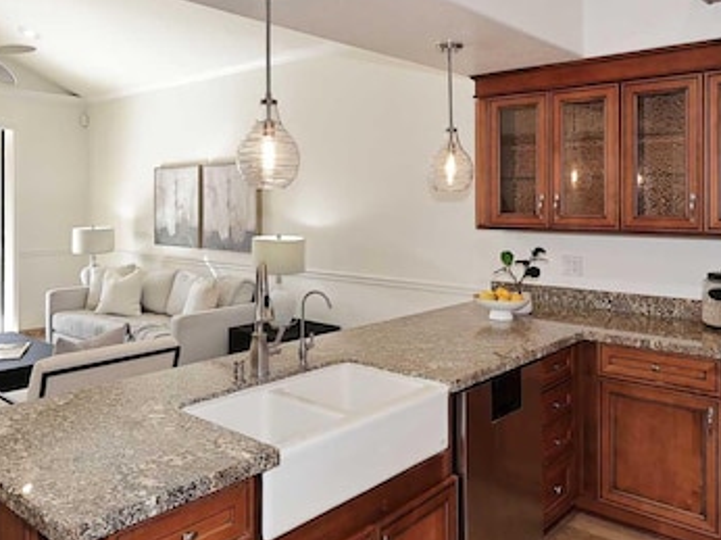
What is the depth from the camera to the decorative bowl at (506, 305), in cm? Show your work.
Edges: (475, 301), (531, 301)
Physical size across the view ≈ 29.5 cm
Apparent size = 531 - 475 = 56 px
Focal length ≈ 650 px
Depth = focal length · physical size / apparent size = 650 · 29.5 / 56 = 342.4 cm
